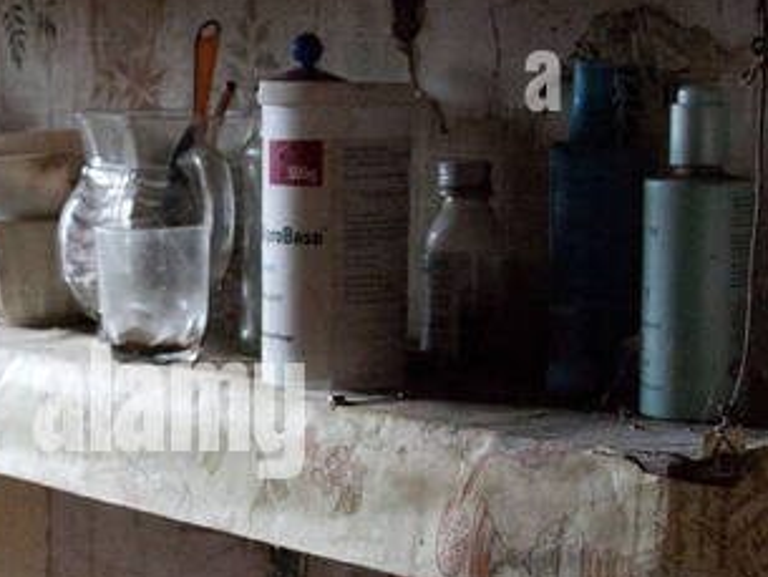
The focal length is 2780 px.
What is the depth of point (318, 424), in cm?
146.6
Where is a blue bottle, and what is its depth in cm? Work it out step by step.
Location: (595, 235)
Edges: (585, 404), (603, 61)
Apparent span = √((603 - 585)² + (404 - 61)²) = 343 px
True span ≈ 18.4 cm
Distance = focal length × true span / apparent span = 2780 × 18.4 / 343 = 149.1 cm
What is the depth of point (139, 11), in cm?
189.6
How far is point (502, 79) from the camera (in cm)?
162.1
